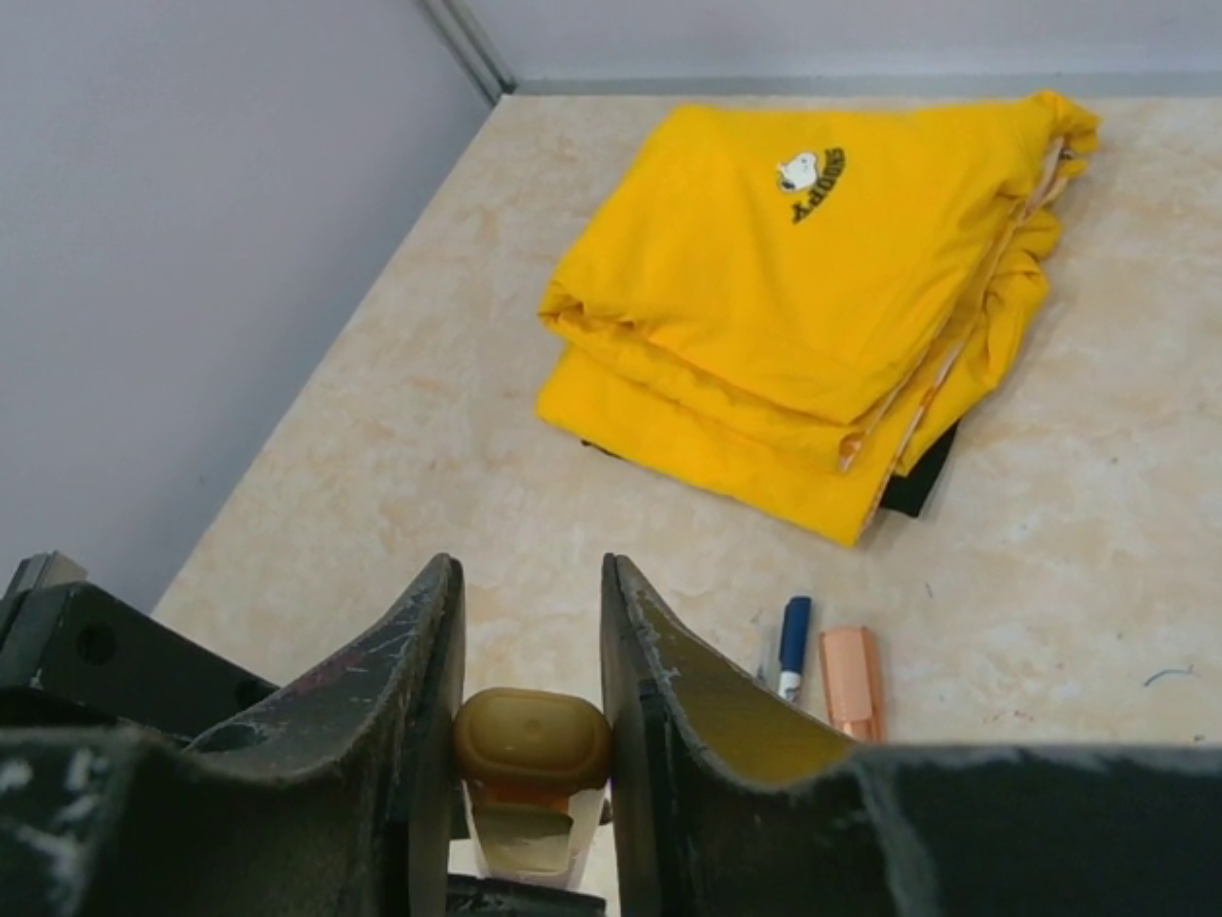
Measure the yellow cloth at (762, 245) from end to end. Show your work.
Real size ≈ 27.7 cm
Edges: (617, 189), (1018, 345)
Size in the image = √((1018 − 617)² + (345 − 189)²) = 430 px
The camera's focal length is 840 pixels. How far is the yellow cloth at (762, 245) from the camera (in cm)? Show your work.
Distance from the camera = focal length × real size ÷ size in the image = 840 × 27.7 ÷ 430 = 54.1 cm
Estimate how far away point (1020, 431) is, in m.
0.446
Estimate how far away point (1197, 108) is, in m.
0.485
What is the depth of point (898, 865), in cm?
3.3
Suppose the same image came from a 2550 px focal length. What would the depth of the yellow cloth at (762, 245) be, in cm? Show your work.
Distance from the camera = focal length × real size ÷ size in the image = 2550 × 27.7 ÷ 430 = 164.3 cm
